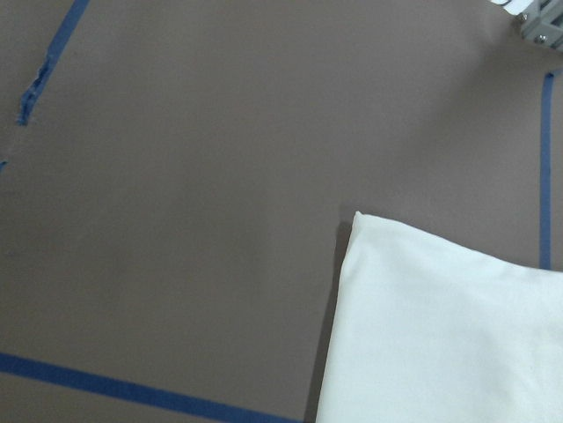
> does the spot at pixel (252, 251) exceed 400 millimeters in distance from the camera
Nope.
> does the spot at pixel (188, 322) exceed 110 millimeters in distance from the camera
Yep.
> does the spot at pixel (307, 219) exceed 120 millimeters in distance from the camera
Yep.
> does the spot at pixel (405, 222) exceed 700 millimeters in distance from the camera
Nope.
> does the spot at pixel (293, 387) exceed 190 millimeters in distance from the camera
Yep.
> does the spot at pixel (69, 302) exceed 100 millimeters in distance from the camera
Yep.
